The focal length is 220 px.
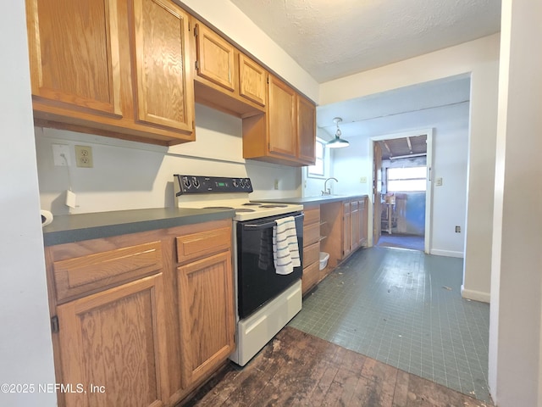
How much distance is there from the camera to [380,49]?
2025 millimetres

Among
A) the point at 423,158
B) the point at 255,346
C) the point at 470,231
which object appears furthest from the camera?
the point at 423,158

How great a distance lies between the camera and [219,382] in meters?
1.20

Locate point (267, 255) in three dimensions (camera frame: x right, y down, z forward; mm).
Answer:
(-25, 341, 1446)

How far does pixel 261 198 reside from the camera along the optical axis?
2373mm

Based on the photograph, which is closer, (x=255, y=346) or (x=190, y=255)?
(x=190, y=255)

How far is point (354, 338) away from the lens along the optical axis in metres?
1.52

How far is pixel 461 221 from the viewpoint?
3.24 meters

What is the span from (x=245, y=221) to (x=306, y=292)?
3.99ft

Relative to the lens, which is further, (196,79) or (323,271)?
(323,271)

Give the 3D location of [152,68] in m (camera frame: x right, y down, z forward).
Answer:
(-0.61, -0.70, 1.14)

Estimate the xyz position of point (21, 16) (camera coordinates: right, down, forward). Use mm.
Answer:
(-482, -361, 427)

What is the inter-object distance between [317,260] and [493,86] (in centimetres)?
218

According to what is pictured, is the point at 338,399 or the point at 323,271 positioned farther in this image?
the point at 323,271

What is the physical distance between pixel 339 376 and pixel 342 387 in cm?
6

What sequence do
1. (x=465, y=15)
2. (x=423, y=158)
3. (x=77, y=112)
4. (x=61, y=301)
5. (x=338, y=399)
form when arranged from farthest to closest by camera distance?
(x=423, y=158)
(x=465, y=15)
(x=338, y=399)
(x=77, y=112)
(x=61, y=301)

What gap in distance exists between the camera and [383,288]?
2250 mm

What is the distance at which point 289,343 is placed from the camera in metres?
1.49

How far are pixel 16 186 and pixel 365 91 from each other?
2756 mm

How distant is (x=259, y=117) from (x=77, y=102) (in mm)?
1325

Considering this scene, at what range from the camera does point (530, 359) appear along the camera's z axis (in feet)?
3.16

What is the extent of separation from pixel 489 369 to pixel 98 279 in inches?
73.4

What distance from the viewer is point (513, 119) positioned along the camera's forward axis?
98 cm
